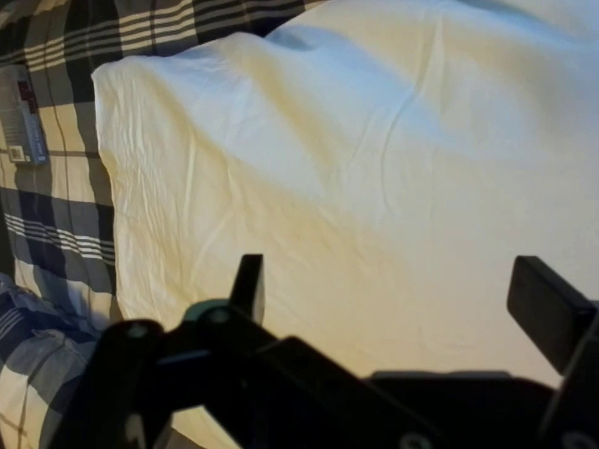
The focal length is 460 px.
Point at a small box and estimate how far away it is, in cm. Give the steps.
Position in the image: (19, 115)
Endpoints: (7, 66), (28, 163)
Size in the image = sqrt((28 - 7)**2 + (163 - 66)**2) = 99 px
Physical size ~ 17.8 cm
Distance from the camera = focal length * physical size / size in the image = 460 * 17.8 / 99 = 82.7 cm
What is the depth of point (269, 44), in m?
0.346
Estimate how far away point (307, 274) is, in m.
0.328
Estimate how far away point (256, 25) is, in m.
0.404
